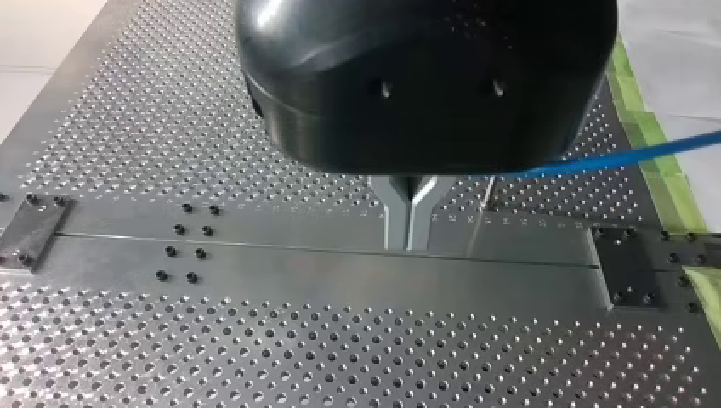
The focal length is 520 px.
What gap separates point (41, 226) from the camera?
1.806 feet

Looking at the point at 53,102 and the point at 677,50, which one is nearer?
the point at 53,102

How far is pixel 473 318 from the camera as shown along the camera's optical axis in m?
0.501

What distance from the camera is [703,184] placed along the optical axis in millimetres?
623

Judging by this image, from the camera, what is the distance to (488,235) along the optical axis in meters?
0.566

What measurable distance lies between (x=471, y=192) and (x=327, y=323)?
0.774 feet

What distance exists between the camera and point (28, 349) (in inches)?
18.39

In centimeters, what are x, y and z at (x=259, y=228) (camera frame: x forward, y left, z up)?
(56.3, 11.7, -0.9)

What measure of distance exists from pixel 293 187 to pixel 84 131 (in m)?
0.285

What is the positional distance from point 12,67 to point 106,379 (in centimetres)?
190.0

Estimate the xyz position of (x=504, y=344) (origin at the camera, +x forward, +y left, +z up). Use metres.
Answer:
(0.484, -0.129, -0.116)

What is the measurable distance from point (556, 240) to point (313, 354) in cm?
28.9

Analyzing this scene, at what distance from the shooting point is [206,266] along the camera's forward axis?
52.9 cm

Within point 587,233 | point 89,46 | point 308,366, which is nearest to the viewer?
point 308,366

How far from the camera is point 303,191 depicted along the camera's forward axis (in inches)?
23.63

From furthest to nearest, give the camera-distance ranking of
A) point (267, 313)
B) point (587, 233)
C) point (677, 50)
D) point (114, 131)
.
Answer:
point (677, 50) > point (114, 131) > point (587, 233) > point (267, 313)

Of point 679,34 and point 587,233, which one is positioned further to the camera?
point 679,34

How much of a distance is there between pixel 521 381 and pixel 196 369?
291 millimetres

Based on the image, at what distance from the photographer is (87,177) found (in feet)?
1.983

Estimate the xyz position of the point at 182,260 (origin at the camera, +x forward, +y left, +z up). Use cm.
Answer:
(53.2, 18.9, -4.2)

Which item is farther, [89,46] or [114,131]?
[89,46]

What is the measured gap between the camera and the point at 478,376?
1.524 feet

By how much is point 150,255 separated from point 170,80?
0.304 metres
